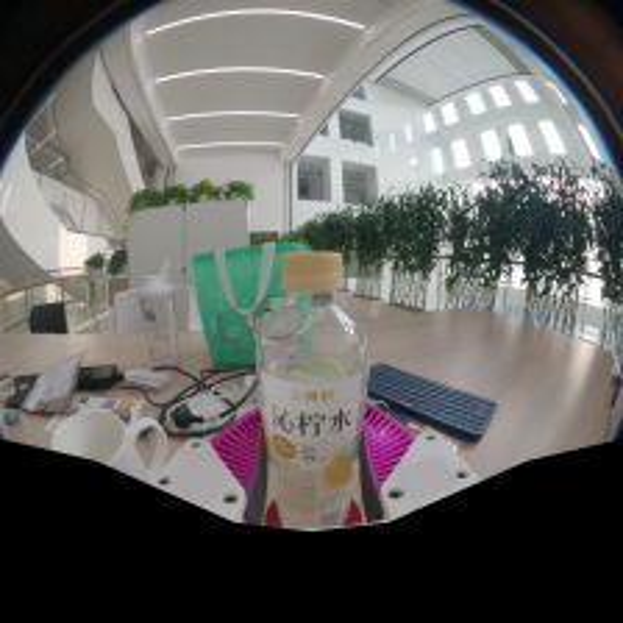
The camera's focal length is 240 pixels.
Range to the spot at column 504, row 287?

1.80 m

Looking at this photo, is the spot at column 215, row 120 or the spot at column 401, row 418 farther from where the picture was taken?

the spot at column 215, row 120

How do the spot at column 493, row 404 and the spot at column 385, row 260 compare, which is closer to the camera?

the spot at column 493, row 404

